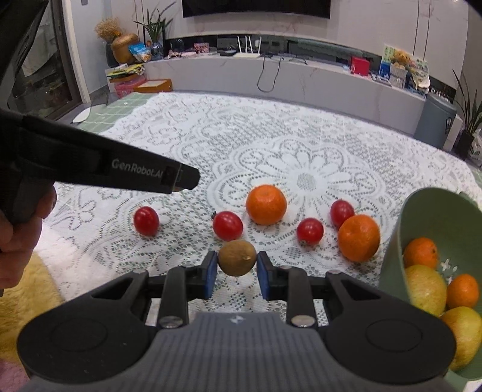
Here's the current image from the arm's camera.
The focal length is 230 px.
<question>Which is longer in reality, the orange at (358, 234) or the brown fruit at (236, 257)?</question>
<answer>The orange.</answer>
<question>To put the orange at (358, 234) where the brown fruit at (236, 257) is, should it go right or left in the photo?</question>
<answer>Left.</answer>
